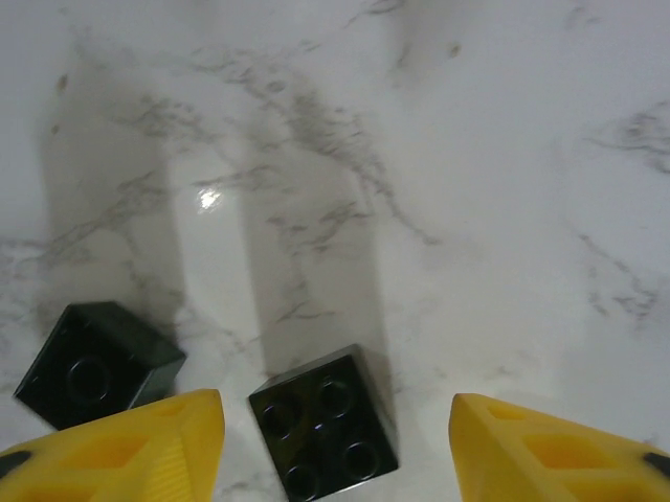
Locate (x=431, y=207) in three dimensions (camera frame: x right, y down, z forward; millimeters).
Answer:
(29, -14, 125)

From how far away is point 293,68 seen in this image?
0.439 feet

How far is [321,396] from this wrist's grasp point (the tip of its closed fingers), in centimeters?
0.9

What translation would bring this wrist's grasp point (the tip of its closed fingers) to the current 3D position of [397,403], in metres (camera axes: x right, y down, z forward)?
(0.018, 0.009, 0.030)

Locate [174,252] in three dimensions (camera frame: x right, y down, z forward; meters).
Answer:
(-0.053, -0.001, 0.136)

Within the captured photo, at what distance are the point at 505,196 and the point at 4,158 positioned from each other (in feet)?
0.565

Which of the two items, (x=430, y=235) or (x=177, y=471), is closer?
(x=177, y=471)

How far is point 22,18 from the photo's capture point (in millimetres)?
149

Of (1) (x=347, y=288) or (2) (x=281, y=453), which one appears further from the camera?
(1) (x=347, y=288)

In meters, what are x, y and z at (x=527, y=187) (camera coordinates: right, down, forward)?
(0.057, -0.020, 0.122)

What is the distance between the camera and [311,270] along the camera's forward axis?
129 mm

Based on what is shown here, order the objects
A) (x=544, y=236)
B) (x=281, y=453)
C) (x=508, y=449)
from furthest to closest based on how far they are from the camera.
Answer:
1. (x=544, y=236)
2. (x=281, y=453)
3. (x=508, y=449)

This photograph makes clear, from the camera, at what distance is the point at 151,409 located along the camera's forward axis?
0.079 metres

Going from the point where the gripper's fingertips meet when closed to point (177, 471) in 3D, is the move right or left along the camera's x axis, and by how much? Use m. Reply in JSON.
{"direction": "left", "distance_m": 0.027}

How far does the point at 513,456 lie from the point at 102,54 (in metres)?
0.170

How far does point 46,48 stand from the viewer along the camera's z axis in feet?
0.482

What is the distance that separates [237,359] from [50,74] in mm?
122

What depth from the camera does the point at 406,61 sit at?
0.129 metres

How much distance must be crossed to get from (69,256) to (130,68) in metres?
0.069

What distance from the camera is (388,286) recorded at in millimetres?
126

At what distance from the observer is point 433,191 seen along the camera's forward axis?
12.5 centimetres

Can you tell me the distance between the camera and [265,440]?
3.95 inches

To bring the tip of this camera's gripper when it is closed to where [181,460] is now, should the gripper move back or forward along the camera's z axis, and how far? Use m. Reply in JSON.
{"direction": "back", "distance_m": 0.022}

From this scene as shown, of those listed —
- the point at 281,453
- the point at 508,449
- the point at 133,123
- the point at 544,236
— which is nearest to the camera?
the point at 508,449

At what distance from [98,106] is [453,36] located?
0.122 metres
